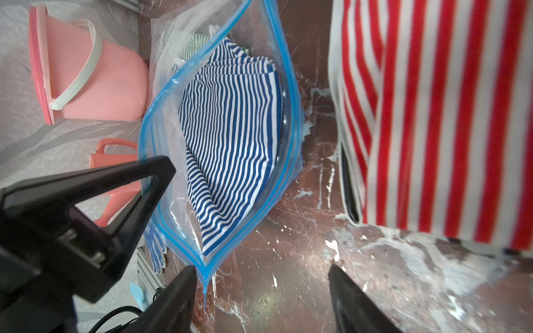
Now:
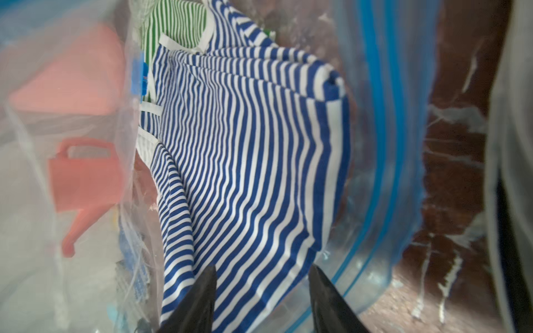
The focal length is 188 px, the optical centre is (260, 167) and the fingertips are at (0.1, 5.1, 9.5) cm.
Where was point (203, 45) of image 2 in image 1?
[205, 60]
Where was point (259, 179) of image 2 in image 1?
[240, 137]
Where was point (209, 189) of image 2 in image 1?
[210, 155]
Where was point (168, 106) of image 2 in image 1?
[180, 106]
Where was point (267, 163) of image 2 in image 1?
[244, 125]
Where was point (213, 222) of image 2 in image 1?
[216, 174]
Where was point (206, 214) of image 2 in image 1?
[211, 172]
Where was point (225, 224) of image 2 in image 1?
[224, 173]
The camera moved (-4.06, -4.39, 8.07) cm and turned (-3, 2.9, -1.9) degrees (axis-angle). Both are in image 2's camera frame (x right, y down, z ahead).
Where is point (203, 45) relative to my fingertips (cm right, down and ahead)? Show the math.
Same point in image 1: (205, 60)
Lens distortion: small
With the camera's turn undone = (205, 60) rotated by (3, -2.9, 1.9) degrees = (196, 43)
Disparity in x = 196 - 203 = -7 px, too small to triangulate
Depth: about 18.4 cm
Right of the camera: about -5.6 cm
Down from the camera: about -11.1 cm
Offset = (right, down, depth) - fingertips = (-5.6, -11.1, 18.4) - (0.1, 5.1, 9.5) = (-5.7, -16.2, 8.9) cm
Between the fingers? no
